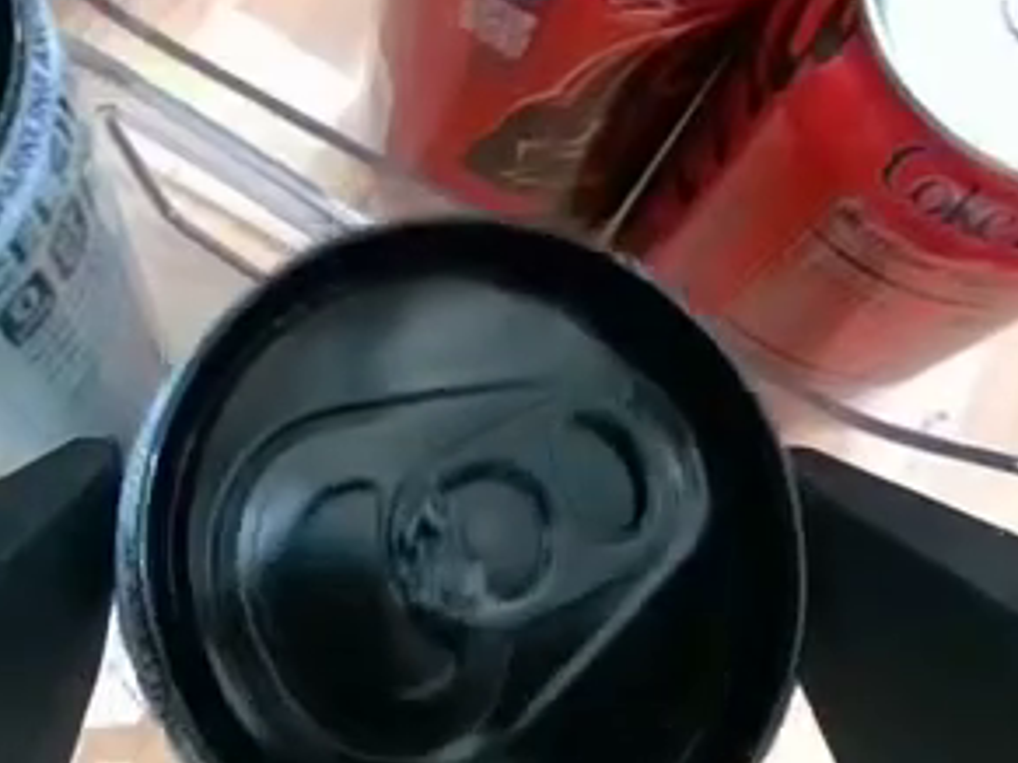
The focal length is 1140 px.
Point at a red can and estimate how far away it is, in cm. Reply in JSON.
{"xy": [967, 124], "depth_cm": 14.6}
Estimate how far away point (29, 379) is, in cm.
12.6
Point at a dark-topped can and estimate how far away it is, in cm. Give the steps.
Position in the image: (460, 593)
Endpoints: (119, 536), (803, 593)
Size in pixels = √((803 - 119)² + (593 - 536)²) = 686 px
Physical size ≈ 5.7 cm
Distance from the camera = focal length × physical size / size in pixels = 1140 × 5.7 / 686 = 9.5 cm
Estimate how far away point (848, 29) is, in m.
0.153
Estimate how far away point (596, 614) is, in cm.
9.6
